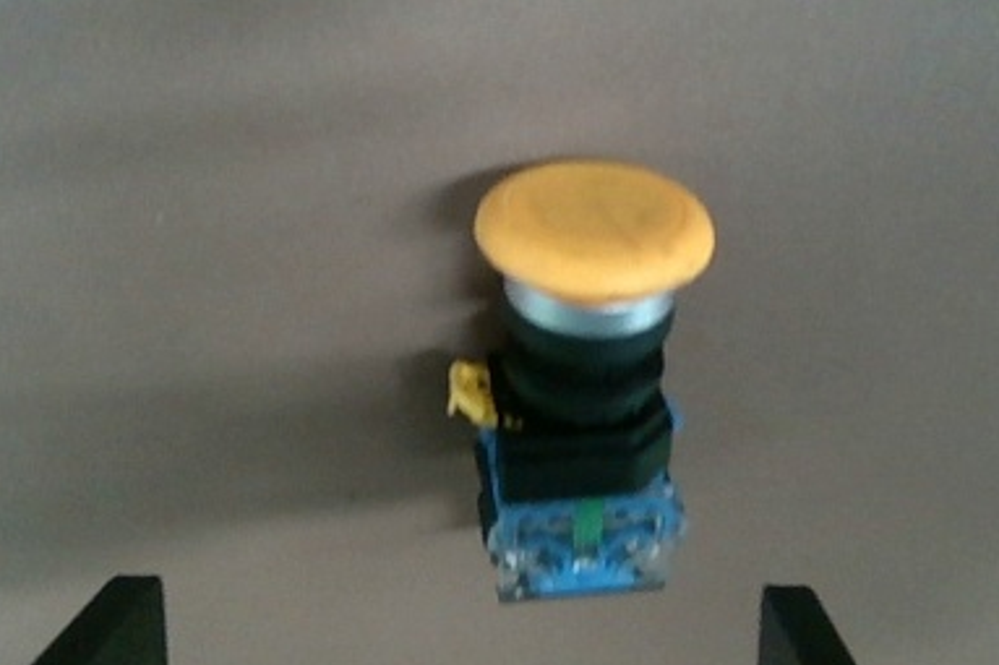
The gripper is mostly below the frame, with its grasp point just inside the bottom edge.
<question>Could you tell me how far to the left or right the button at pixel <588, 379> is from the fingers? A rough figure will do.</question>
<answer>0.02 m right.</answer>
